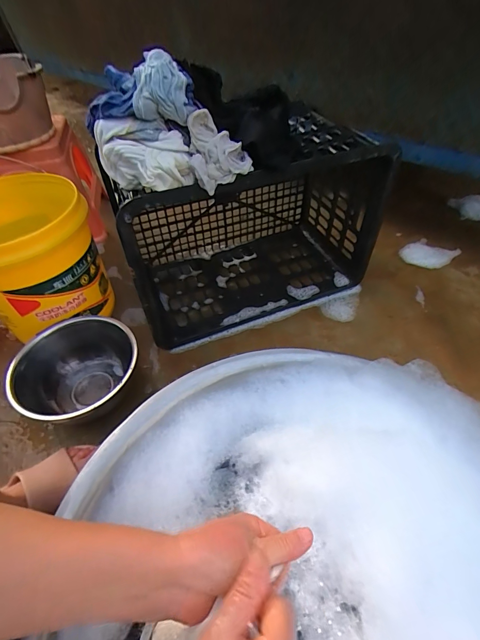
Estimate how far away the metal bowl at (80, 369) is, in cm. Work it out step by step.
Endpoints: (6, 370), (134, 369)
Actual span ≈ 23.1 cm
Apparent span = √((134 − 6)² + (370 − 369)²) = 128 px
Focal length ≈ 340 px
Depth = focal length × actual span / apparent span = 340 × 23.1 / 128 = 61.4 cm
